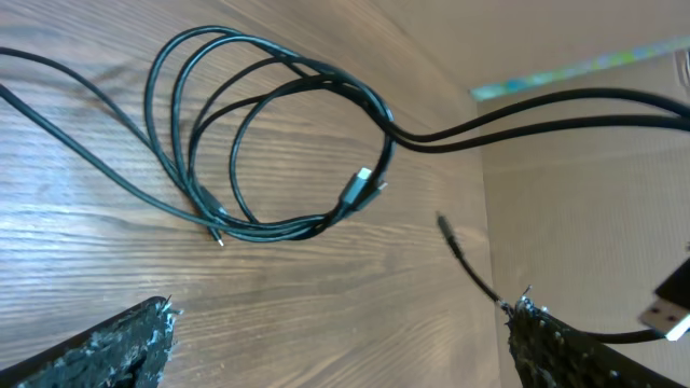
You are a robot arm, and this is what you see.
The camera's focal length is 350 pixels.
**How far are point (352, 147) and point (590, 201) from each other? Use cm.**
around 66.9 cm

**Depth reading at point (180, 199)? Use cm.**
around 29.5 cm

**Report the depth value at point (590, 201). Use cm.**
around 83.0 cm

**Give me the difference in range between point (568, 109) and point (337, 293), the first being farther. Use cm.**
around 43.7 cm

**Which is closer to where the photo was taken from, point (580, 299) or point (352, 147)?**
point (352, 147)

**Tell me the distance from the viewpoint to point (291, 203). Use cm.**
around 39.5 cm

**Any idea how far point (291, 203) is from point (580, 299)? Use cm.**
around 78.9 cm

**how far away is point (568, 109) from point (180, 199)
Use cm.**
around 93.8 cm

